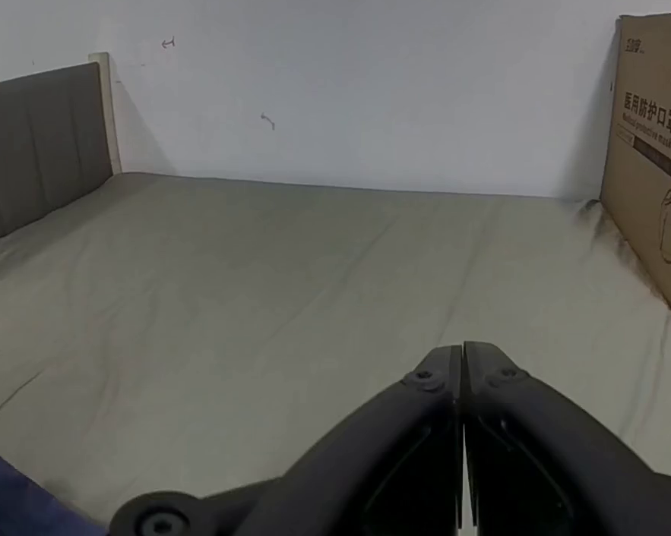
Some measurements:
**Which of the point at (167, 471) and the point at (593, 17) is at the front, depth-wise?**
Closer: the point at (167, 471)

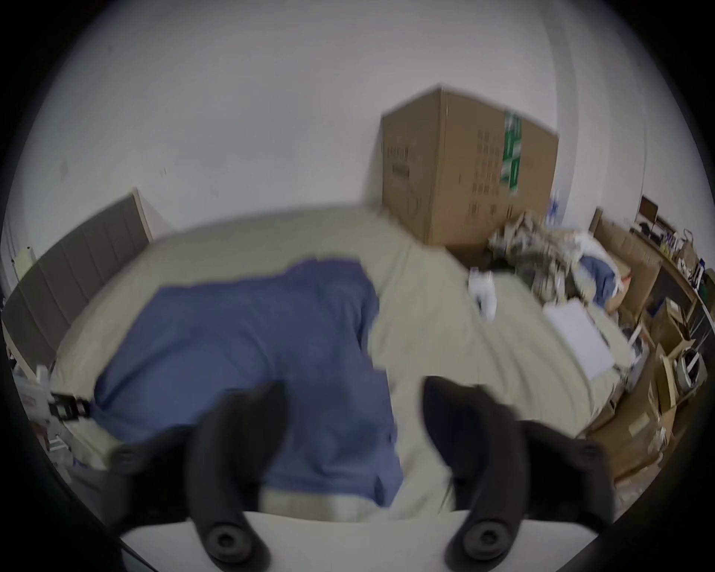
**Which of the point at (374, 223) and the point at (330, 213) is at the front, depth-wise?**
Closer: the point at (374, 223)

